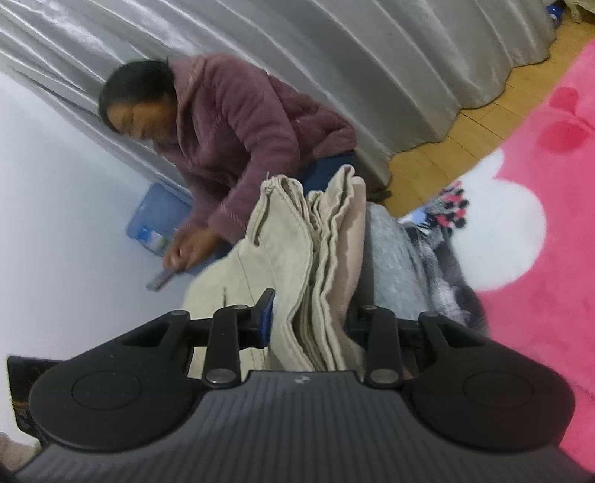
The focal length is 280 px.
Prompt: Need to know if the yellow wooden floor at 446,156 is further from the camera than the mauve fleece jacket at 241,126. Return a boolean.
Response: True

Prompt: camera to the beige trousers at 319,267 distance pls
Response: Close to 114 millimeters.

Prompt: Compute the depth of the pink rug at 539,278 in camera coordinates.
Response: The camera is 131 millimeters from the pink rug at 539,278.

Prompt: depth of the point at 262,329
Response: It's about 89 millimeters away.

